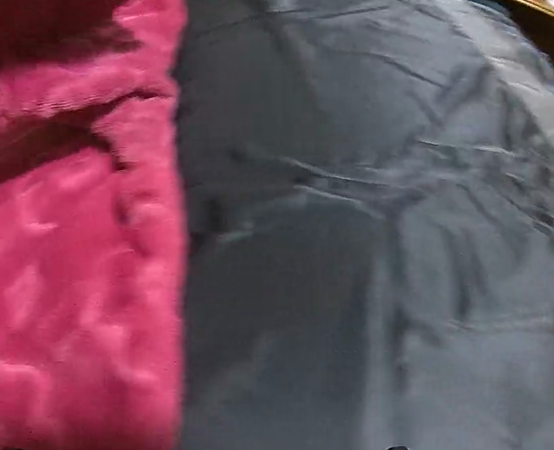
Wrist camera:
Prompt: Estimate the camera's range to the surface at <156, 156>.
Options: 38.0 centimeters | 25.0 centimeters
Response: 25.0 centimeters

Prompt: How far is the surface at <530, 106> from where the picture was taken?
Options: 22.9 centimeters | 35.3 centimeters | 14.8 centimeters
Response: 35.3 centimeters

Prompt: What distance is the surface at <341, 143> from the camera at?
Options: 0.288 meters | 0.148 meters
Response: 0.288 meters

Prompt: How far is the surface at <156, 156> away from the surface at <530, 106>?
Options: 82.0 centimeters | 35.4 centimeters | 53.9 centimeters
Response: 35.4 centimeters

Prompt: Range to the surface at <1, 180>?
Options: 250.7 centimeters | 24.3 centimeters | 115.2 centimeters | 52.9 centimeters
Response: 24.3 centimeters

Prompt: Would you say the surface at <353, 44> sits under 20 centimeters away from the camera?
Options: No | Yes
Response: No

